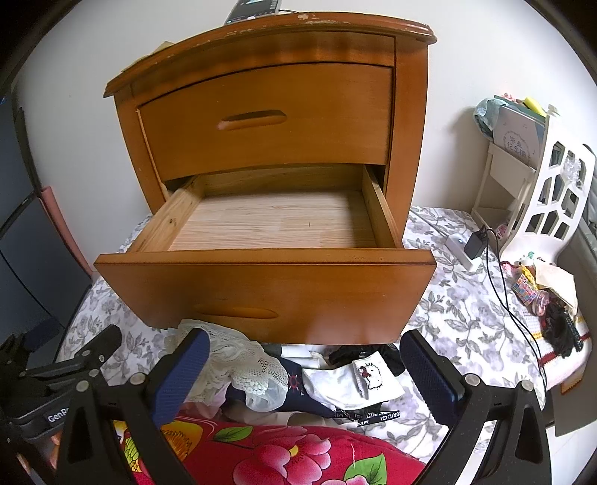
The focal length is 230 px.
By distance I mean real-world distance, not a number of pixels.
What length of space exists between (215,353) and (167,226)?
0.25 m

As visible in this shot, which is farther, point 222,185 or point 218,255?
point 222,185

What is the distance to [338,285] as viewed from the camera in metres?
0.19

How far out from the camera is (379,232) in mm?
304

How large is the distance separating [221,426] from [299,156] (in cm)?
34.2

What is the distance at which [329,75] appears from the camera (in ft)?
0.71

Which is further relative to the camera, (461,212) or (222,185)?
(461,212)

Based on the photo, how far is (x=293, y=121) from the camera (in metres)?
0.27

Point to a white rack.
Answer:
(541, 186)

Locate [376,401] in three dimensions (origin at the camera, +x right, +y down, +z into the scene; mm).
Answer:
(106, 203, 276)

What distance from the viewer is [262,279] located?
0.634 ft

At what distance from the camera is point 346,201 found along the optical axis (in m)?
0.41

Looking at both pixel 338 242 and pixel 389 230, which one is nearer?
pixel 389 230

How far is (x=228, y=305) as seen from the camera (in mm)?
228

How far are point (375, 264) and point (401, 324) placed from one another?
107mm

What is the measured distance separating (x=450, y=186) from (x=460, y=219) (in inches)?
4.71

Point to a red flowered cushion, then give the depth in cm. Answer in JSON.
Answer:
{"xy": [280, 454], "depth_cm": 12.9}

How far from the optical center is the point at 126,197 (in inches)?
31.01

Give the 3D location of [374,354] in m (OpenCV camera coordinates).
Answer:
(0.111, 0.144, 0.322)

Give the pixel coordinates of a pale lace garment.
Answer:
(238, 357)
